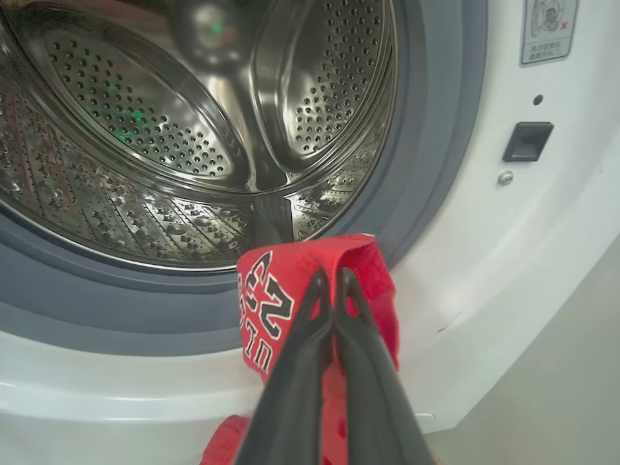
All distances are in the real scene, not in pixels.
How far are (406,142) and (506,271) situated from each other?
0.422 ft

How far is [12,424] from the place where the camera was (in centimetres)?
26.5

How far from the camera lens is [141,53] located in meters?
0.455

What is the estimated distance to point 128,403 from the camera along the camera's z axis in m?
0.287

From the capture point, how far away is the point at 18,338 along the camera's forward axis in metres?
0.228

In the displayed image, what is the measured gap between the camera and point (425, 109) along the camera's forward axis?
0.155 meters

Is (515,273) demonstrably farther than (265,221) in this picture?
No

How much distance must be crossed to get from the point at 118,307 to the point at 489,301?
29.7 cm

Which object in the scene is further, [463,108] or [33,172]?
[33,172]

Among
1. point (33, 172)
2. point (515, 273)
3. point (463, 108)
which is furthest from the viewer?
point (33, 172)

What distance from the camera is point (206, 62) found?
1.529ft

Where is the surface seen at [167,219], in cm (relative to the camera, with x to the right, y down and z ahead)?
(-22.5, -1.8, 51.7)

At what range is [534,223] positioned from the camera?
202 mm

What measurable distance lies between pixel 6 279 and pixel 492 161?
32.8cm

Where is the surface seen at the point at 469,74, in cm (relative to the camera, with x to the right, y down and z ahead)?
(7.5, -7.4, 14.6)

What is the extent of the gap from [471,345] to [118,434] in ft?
1.148

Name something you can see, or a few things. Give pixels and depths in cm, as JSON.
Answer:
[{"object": "grey gasket", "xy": [436, 162], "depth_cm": 17.2}, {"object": "lettering", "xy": [261, 304], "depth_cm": 14.3}, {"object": "bare-looking steel drum", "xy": [146, 128], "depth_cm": 52.1}]

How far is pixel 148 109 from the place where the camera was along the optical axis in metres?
0.503
